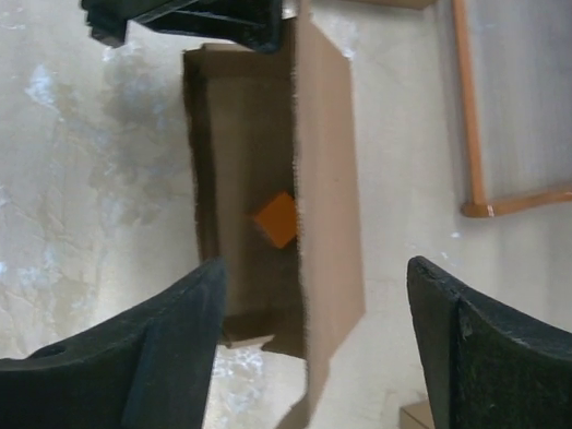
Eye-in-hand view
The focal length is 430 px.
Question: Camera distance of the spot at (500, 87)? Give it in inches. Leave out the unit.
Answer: 15.5

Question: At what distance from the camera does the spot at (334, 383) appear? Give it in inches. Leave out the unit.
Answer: 13.6

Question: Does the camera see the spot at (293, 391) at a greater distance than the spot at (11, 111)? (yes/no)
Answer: yes

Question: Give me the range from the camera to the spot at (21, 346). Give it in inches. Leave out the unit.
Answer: 10.6

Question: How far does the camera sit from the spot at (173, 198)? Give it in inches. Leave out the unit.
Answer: 11.7

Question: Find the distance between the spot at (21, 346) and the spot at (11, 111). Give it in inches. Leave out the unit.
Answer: 5.6

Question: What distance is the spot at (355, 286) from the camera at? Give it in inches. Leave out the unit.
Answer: 11.5

